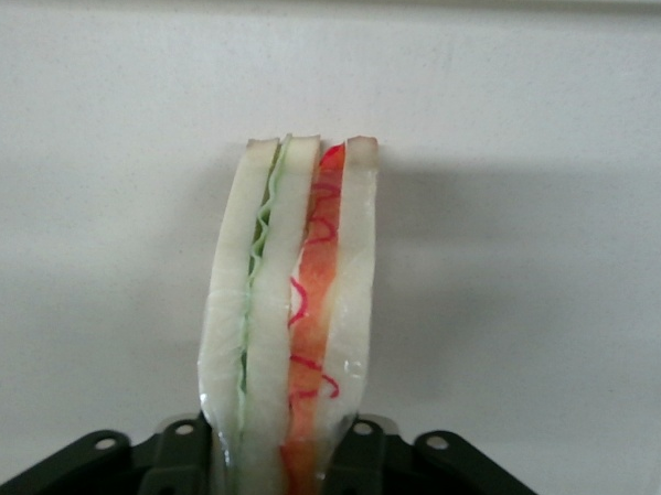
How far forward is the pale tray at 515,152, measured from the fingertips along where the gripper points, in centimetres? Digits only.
2.0
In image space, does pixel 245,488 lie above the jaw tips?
no
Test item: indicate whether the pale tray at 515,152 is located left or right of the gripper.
right
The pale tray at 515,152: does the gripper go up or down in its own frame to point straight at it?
up
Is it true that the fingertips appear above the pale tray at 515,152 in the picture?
no
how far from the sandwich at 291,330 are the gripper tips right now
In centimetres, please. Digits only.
5.4
